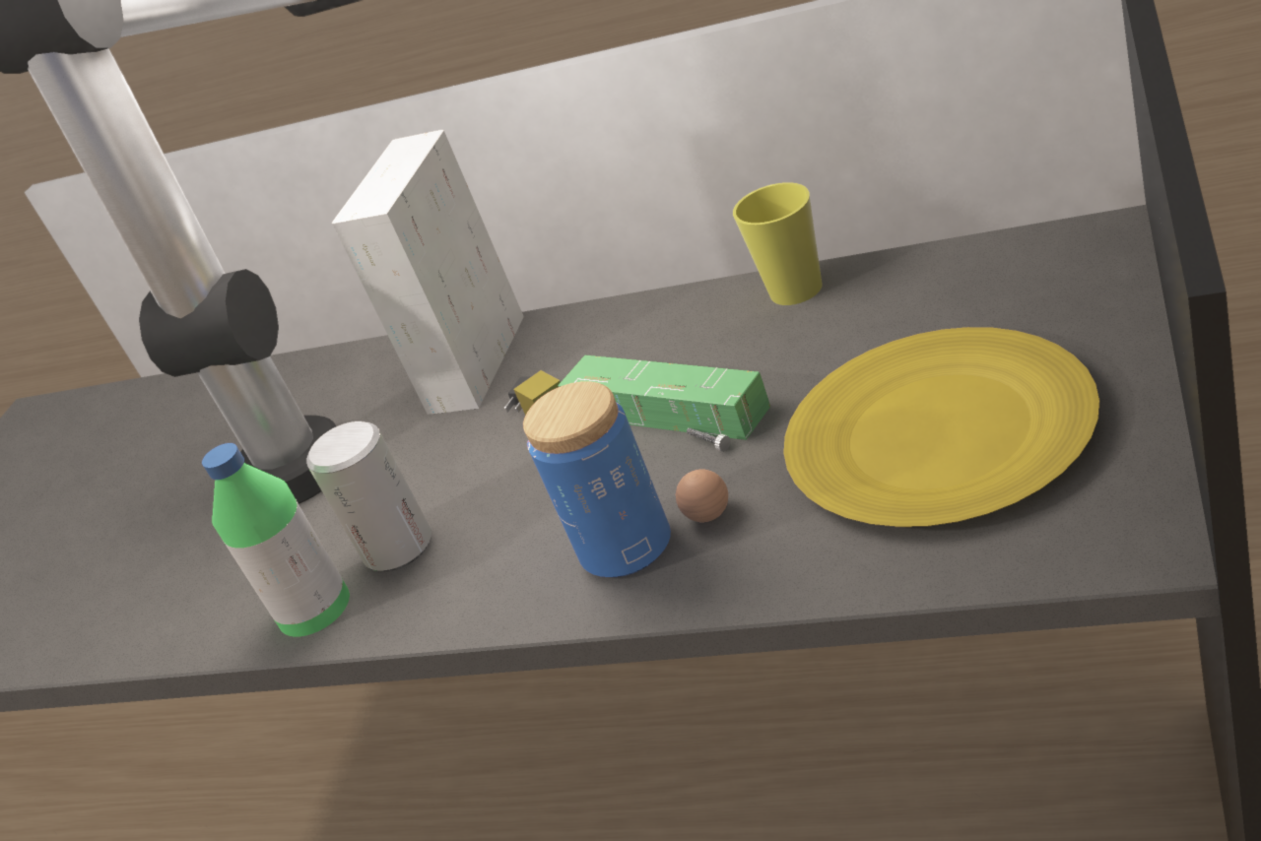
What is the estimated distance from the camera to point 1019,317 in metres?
1.235

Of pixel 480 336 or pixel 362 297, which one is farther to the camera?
pixel 362 297

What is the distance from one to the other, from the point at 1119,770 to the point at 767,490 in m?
0.797

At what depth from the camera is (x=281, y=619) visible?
1.189 metres

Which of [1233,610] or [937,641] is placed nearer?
[1233,610]

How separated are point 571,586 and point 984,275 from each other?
0.490 m

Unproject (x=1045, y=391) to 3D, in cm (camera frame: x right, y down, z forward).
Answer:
(33.3, -2.3, 112.9)

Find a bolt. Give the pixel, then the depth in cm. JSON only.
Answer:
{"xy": [718, 440], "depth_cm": 120.8}

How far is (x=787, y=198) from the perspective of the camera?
135.9cm

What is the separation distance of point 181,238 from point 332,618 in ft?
1.173

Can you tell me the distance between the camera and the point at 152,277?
124.3cm

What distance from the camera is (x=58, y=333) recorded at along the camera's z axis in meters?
3.750

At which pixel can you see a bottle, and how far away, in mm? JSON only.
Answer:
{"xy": [274, 545], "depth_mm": 1142}

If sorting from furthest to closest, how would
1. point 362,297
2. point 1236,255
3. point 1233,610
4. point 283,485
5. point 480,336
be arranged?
point 1236,255 → point 362,297 → point 480,336 → point 283,485 → point 1233,610

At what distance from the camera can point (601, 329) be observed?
4.734 ft

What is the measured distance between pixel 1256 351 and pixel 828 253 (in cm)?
92.2

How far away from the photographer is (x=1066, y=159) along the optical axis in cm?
153.6

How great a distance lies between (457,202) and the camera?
55.07 inches

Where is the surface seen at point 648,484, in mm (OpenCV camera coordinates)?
(14, 50, 1106)
